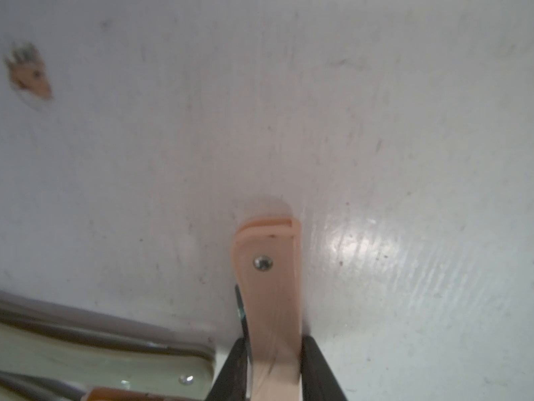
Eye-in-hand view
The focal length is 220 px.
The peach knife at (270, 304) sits 1.3 inches from the gripper's fingertips.
